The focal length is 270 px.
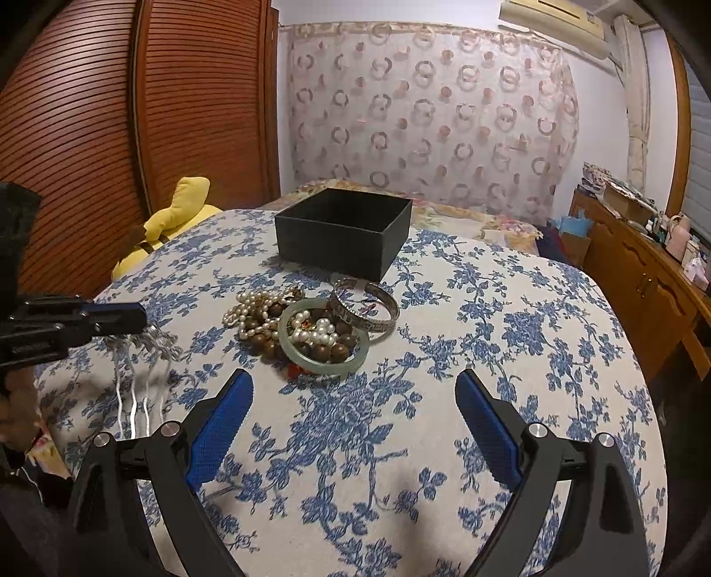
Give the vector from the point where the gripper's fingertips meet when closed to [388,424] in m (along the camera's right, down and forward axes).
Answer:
(0.021, 0.043, 0.033)

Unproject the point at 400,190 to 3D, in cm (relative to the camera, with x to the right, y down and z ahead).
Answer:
(37.1, -87.2, 205.1)

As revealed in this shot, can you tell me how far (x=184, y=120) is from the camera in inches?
27.48

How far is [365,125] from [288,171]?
81.3 centimetres

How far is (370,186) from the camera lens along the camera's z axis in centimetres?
210.4

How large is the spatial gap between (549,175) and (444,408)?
7.200ft

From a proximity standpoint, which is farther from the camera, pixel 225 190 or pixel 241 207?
pixel 241 207

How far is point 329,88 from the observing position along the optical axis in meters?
1.682

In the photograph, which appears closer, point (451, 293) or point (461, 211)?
point (451, 293)

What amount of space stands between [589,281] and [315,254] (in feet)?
1.327

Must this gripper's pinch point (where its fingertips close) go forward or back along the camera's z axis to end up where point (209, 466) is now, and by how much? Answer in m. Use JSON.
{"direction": "back", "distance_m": 0.064}

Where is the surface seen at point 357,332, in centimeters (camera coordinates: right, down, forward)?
(0.2, 2.6, 21.4)

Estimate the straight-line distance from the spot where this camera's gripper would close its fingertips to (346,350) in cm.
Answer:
6.6

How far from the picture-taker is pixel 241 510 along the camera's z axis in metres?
0.111

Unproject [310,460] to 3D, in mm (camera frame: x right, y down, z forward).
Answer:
(-26, 95, 141)

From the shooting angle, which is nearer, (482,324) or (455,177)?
(482,324)

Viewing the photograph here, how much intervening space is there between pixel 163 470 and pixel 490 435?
0.099 meters

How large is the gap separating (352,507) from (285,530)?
40 millimetres

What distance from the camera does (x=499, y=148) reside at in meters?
1.585

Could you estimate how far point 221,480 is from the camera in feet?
0.406

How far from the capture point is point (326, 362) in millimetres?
191

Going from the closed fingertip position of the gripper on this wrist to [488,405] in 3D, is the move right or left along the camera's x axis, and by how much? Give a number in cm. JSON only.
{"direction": "right", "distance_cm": 4.6}

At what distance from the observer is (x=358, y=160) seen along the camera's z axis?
2.005 m

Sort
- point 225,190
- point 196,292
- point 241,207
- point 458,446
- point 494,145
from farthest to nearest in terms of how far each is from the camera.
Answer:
point 494,145 > point 241,207 > point 225,190 > point 196,292 > point 458,446

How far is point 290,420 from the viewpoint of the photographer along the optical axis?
0.534ft

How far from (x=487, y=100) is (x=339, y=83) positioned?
1.127m

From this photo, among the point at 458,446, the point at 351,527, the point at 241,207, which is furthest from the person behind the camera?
the point at 241,207
